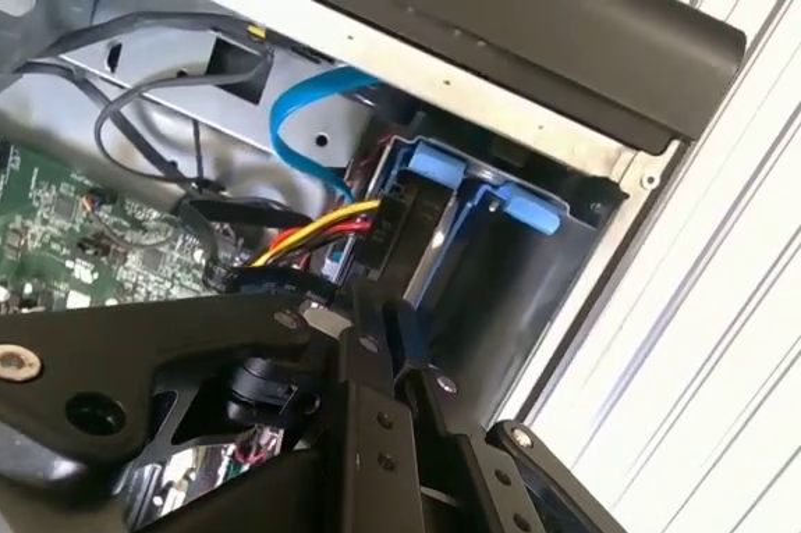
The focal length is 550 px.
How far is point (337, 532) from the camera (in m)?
0.07
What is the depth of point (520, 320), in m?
0.21
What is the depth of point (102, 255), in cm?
32.6
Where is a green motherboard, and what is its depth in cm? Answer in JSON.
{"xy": [7, 209], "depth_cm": 32.4}
